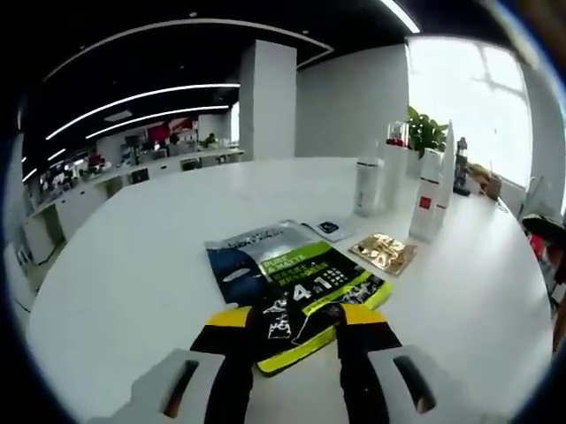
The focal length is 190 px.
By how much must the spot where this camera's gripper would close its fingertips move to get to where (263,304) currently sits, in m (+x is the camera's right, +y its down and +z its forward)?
(-0.019, 0.009, 0.003)

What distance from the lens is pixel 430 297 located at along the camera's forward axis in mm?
124

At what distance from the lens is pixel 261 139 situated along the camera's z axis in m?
2.457

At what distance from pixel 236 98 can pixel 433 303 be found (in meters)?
5.749

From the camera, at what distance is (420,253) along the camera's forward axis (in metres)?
0.187

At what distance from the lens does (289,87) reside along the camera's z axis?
2310mm

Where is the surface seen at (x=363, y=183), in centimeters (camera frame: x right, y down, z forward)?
(10.9, -6.0, 26.6)

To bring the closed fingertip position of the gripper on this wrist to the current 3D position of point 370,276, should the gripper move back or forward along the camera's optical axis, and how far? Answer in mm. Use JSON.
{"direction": "forward", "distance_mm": 25}

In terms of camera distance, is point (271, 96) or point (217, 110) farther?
point (217, 110)

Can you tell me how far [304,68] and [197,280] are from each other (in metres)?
4.262

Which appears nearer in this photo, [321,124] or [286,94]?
[286,94]

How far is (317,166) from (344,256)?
2.093 ft

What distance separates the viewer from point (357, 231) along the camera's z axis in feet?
0.773

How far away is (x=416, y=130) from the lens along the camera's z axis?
67.4 cm

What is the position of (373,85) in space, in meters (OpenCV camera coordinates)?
(1.144, -1.933, 1.921)

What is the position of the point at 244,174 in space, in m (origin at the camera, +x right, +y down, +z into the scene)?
(-0.157, -0.158, 0.588)

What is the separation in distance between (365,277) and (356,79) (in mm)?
3096

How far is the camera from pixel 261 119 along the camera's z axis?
7.662 ft

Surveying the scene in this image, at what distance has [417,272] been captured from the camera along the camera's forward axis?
0.156 metres

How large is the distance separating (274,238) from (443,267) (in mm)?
204

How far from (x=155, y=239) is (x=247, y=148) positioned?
2.694 meters

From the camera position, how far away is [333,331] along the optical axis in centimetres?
10.6

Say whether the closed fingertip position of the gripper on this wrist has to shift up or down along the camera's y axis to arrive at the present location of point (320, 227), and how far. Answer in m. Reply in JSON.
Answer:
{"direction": "up", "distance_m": 0.044}

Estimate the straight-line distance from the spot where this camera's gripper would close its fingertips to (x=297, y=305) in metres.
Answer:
0.011

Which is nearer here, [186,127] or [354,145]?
[354,145]

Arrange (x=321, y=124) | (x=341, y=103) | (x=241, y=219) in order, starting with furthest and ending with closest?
(x=321, y=124) > (x=341, y=103) > (x=241, y=219)

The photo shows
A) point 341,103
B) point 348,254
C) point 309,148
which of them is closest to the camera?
point 348,254
